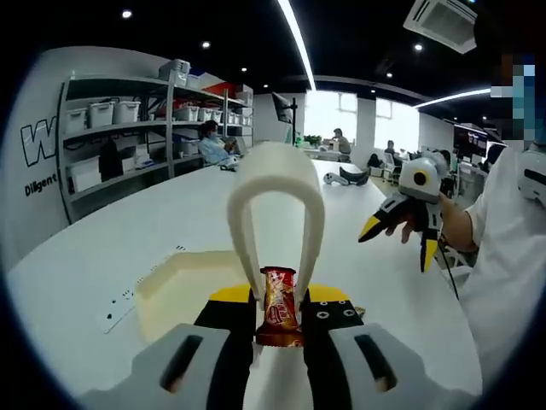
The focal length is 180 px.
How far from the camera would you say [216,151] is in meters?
1.949

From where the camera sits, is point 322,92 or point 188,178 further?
point 322,92

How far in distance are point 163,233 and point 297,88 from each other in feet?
19.321

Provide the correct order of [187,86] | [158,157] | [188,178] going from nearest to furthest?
[188,178] → [187,86] → [158,157]

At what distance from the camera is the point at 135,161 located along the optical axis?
5.453 ft

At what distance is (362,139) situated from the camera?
492.3cm

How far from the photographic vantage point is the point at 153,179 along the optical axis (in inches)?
87.32

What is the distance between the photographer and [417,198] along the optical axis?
23.8cm

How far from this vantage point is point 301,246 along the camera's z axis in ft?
1.264

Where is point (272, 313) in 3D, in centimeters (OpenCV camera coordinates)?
(-0.3, 8.0, 11.6)

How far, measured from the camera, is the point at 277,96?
1776 millimetres

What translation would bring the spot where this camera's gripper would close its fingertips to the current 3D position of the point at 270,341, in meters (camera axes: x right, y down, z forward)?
(-0.002, 0.045, -0.025)

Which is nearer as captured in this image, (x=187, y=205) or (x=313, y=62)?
(x=187, y=205)

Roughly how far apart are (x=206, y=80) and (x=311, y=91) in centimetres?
334.2

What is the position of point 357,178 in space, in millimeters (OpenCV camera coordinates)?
(425, -141, 882)

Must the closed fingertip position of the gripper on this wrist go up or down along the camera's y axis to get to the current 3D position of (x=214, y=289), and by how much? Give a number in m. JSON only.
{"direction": "down", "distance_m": 0.083}

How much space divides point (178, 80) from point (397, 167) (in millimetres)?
5119

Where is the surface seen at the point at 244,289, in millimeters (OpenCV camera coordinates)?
(-20, 52, 101)

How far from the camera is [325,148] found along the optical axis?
3314 millimetres

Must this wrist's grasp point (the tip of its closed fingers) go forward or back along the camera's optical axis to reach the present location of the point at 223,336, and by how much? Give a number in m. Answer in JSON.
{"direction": "back", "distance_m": 0.069}

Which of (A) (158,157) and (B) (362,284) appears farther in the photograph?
(A) (158,157)

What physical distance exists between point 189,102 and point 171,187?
2.781 metres

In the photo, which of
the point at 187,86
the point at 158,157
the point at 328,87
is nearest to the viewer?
the point at 187,86

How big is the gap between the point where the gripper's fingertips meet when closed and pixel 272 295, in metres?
0.020

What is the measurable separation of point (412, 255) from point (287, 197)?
1.572 feet

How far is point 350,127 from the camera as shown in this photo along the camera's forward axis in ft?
16.107

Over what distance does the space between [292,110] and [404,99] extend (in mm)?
4669
